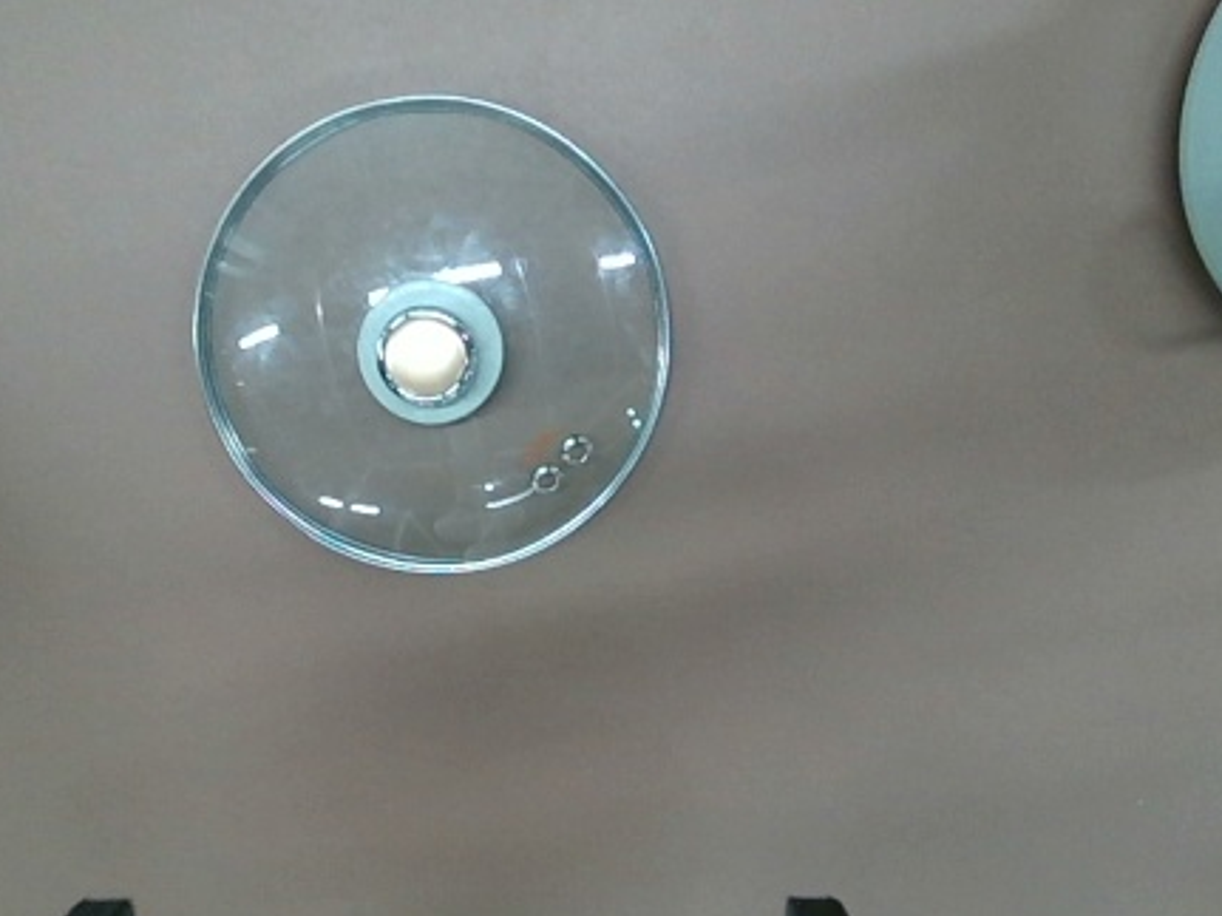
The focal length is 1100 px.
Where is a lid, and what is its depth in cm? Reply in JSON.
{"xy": [299, 327], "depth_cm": 56.3}
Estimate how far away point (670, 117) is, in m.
0.541
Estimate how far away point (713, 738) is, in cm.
61.7
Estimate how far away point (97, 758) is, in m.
0.618
